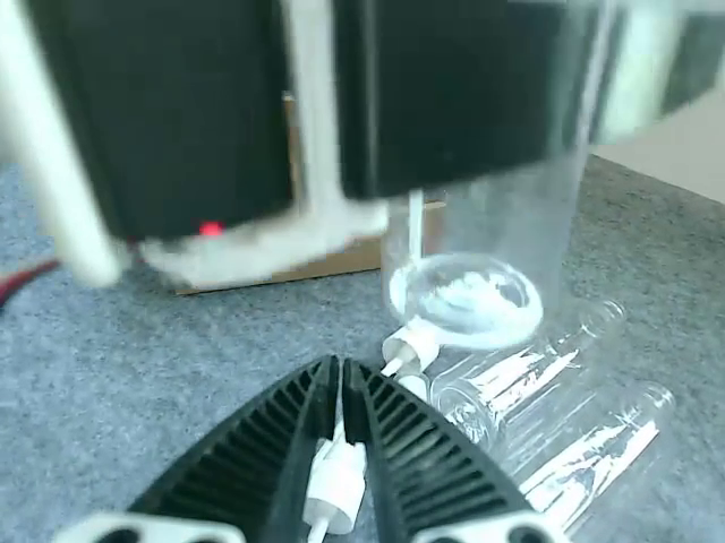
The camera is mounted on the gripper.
quick q: the spot at pixel (13, 425) under 9 cm from the cam? Answer: No
How much distance lies between the spot at pixel (613, 525) and the spot at pixel (13, 425), point to point, in centimetres? Tell me briefly. Answer: approx 24 cm
How far is the spot at pixel (600, 206) beyond the spot at pixel (342, 174) as seen from the camera, in centimetres? Tell me briefly. Answer: About 31 cm.
The spot at pixel (689, 408) vs the spot at pixel (387, 25): is the first one farther from the camera? Answer: Yes
The spot at pixel (433, 524) — depth, in centimetres? Tell me briefly. Answer: Looks like 8 cm.
distance from camera to the spot at pixel (613, 525), in centimetres? Tell me briefly. Answer: Close to 20 cm.
For the log: distance between the spot at pixel (342, 174) and the spot at pixel (689, 408), in centimetres? Tell me briefly. Answer: About 25 cm, straight-line.
